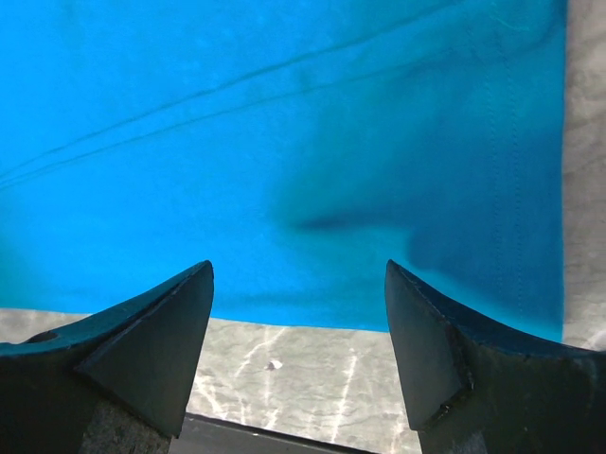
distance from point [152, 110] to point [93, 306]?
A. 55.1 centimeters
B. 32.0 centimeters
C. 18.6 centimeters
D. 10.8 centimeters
C.
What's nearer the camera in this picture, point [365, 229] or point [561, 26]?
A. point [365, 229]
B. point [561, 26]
B.
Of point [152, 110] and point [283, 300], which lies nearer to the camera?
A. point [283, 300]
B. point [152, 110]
B.
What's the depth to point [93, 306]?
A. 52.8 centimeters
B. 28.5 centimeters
B.
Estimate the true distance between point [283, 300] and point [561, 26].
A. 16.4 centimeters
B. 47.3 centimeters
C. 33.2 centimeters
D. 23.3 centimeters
A.
